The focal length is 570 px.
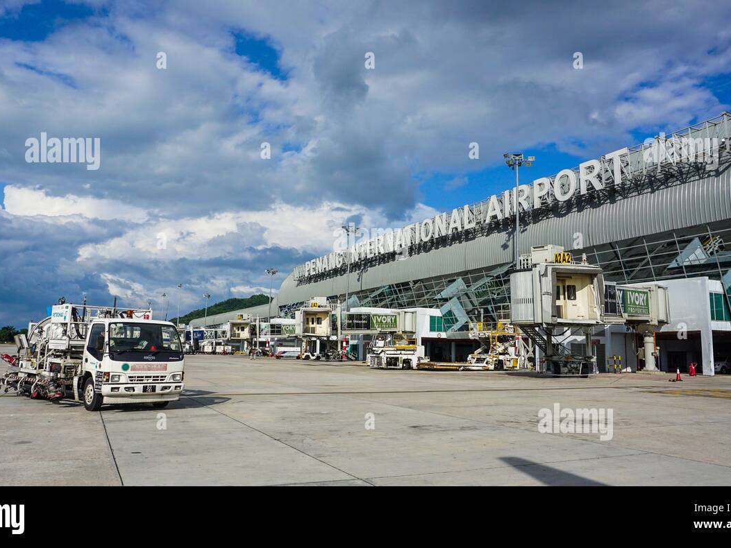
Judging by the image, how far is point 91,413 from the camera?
1531 centimetres

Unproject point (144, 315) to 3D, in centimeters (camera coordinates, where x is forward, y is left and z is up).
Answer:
(1880, 723, -138)

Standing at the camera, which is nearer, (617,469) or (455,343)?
(617,469)

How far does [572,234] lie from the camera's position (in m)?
57.6

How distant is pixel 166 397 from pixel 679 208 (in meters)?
45.9

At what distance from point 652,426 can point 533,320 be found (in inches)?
1002

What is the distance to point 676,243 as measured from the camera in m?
48.2

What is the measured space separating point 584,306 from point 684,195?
16838mm

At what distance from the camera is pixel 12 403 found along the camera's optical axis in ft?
57.8

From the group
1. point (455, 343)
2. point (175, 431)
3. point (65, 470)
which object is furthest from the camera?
point (455, 343)

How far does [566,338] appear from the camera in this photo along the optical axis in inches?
1772

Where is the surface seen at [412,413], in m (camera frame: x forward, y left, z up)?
(16.21, -1.32, -3.95)

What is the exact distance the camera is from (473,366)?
4960cm

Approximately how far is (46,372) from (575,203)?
5172 centimetres

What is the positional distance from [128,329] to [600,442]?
12.3m

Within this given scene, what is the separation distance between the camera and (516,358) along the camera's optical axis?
5119cm

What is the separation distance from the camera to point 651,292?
4408cm

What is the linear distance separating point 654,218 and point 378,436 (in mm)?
46136

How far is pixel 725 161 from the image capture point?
4471 centimetres

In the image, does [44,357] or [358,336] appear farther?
[358,336]

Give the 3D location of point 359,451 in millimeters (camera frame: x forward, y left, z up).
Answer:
(10080, 108, -3128)

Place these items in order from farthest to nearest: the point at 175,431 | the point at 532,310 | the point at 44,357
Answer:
1. the point at 532,310
2. the point at 44,357
3. the point at 175,431

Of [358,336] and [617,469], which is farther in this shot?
[358,336]
